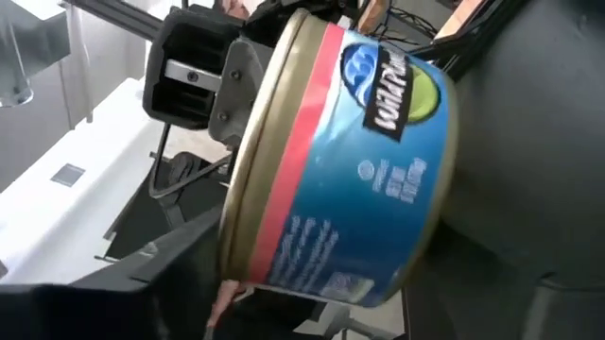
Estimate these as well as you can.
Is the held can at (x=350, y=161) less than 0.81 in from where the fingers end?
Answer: no
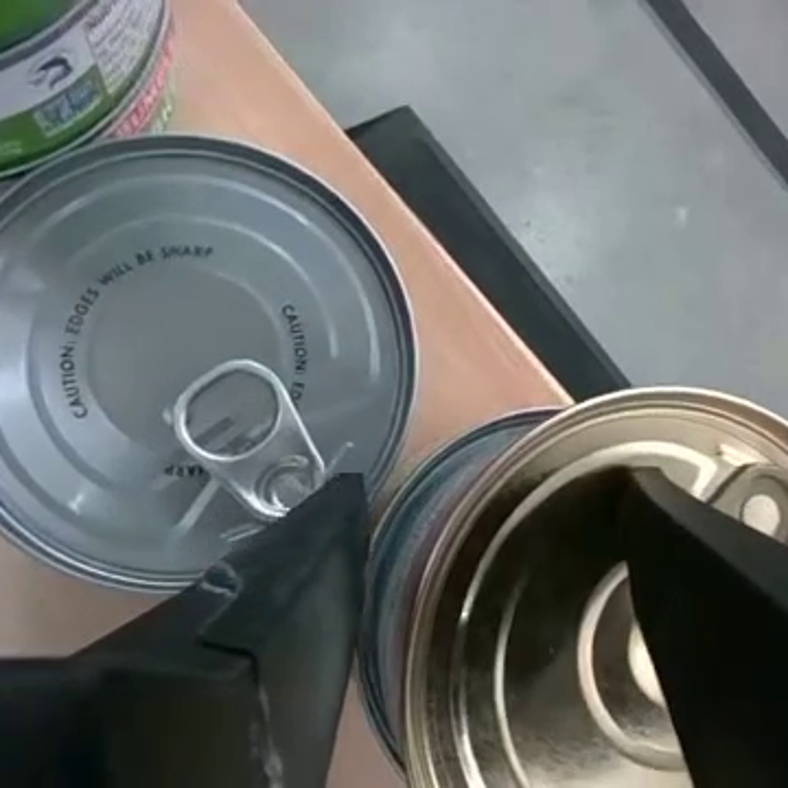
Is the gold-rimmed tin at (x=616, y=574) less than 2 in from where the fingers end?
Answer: yes
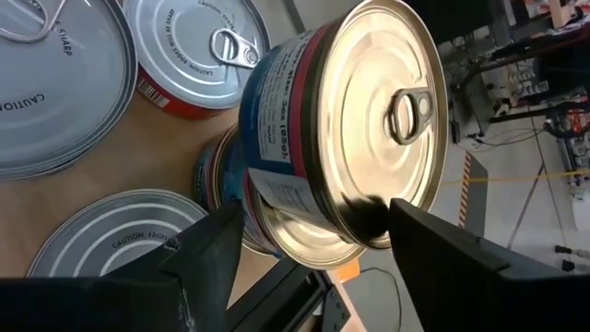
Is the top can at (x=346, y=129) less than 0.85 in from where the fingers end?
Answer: no
